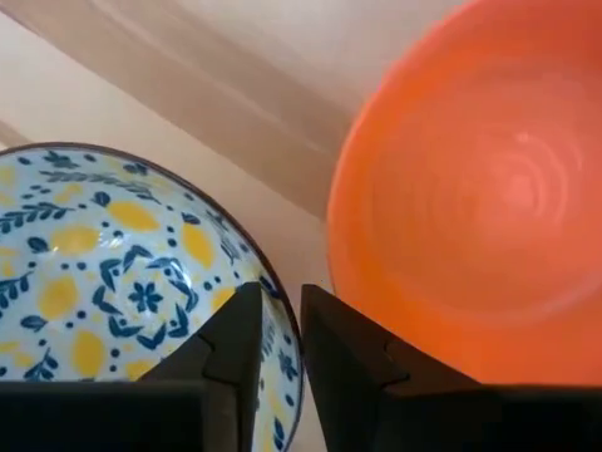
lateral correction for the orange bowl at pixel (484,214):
Right: 72 mm
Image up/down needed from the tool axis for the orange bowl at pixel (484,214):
Up
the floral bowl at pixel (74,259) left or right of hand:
Left
